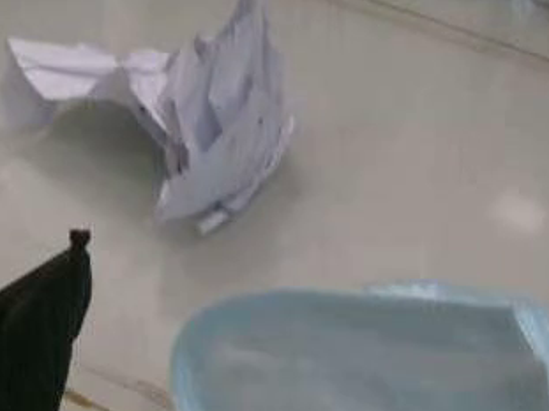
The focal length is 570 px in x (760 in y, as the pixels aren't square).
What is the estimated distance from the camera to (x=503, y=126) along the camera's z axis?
1.024ft

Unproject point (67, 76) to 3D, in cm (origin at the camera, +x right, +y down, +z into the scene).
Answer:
(-7.9, -3.7, 22.2)

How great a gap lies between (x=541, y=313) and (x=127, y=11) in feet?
0.947

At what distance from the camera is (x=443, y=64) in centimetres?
36.9

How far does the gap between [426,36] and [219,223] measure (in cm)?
24.9

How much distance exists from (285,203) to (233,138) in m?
0.048

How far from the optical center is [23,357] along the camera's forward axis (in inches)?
3.47

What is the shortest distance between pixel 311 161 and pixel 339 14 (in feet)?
0.598

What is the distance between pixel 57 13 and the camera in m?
0.362

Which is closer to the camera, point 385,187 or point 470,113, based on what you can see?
point 385,187

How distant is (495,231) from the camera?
23.5 cm

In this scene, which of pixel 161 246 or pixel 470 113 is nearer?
pixel 161 246

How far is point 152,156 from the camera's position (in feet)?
0.815

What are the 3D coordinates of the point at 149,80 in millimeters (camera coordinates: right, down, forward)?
(-45, -34, 209)

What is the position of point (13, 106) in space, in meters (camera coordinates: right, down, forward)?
(-0.115, -0.032, 0.253)

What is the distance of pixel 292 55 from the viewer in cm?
35.1

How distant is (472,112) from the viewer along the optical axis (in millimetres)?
321

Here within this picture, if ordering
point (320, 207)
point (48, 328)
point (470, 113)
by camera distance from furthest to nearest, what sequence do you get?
1. point (470, 113)
2. point (320, 207)
3. point (48, 328)

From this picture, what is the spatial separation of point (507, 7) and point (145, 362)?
0.423 metres

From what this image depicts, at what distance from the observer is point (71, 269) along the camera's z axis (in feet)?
0.358

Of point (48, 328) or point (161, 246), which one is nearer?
point (48, 328)

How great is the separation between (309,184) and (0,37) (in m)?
0.197

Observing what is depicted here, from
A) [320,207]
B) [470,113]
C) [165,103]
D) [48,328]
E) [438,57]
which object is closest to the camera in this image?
[48,328]
